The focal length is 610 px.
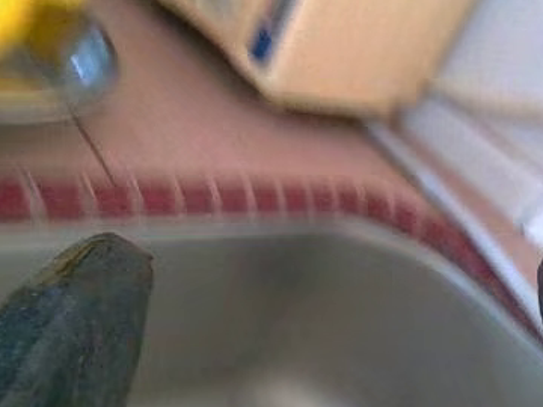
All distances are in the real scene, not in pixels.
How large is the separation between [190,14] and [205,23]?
16mm

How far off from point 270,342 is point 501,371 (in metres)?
0.130

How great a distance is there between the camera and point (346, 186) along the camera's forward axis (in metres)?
0.332

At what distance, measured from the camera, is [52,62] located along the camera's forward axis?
243 mm

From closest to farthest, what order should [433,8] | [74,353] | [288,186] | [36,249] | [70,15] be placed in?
[74,353] < [36,249] < [70,15] < [288,186] < [433,8]

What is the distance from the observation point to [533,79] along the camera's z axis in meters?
0.385

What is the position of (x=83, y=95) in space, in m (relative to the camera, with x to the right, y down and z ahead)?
(-0.068, -0.039, 0.229)

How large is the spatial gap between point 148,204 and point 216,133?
0.078m

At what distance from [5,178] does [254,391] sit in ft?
0.683

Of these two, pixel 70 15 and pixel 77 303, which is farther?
pixel 70 15

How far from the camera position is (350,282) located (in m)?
0.335

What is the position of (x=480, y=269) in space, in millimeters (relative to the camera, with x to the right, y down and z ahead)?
(117, 36, 326)

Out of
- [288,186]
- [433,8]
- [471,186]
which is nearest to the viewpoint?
[288,186]

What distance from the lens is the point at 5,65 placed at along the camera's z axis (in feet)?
0.760

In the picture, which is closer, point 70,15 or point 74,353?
point 74,353

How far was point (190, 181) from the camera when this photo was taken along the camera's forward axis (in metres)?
0.267

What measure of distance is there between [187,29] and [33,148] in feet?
0.701

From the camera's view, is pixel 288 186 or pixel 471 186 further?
pixel 471 186

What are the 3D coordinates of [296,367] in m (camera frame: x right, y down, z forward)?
(0.016, 0.099, 0.360)

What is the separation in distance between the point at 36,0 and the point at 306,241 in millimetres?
164

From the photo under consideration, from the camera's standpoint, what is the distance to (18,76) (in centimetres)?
23.1

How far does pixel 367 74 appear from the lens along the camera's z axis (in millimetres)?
362

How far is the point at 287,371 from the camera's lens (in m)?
0.362
